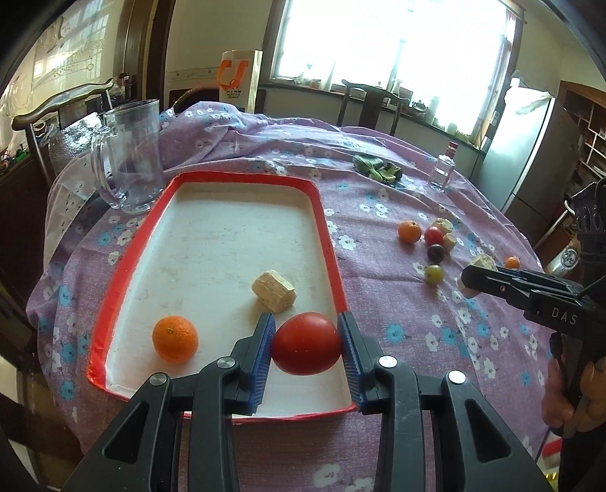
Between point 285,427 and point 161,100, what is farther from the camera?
point 161,100

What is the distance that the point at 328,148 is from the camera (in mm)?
505

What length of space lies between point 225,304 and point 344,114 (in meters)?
1.520

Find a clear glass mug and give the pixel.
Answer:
[130, 155]

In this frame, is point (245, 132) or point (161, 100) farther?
point (161, 100)

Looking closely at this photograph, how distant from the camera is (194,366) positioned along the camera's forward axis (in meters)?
0.154

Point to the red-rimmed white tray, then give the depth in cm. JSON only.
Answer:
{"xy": [212, 242], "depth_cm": 25.0}

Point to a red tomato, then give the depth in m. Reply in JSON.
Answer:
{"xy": [306, 343], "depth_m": 0.098}

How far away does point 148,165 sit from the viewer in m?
0.244

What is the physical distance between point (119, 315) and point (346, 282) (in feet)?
0.763

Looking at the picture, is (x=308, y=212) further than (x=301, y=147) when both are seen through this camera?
No

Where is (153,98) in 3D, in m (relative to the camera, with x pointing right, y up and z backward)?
(-1.103, 1.163, -1.107)

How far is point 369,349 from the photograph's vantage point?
85 mm

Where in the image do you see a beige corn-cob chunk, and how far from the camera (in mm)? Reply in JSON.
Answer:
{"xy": [273, 291], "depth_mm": 192}

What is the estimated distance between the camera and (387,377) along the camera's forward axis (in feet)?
0.227

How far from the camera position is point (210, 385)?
0.208ft

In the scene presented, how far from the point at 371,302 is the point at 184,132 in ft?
1.344

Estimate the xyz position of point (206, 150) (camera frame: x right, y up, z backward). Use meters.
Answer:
(-0.185, 0.201, -0.369)

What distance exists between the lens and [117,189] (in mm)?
230

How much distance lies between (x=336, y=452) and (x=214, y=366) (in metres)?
0.129

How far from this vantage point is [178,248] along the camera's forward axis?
23.5 centimetres
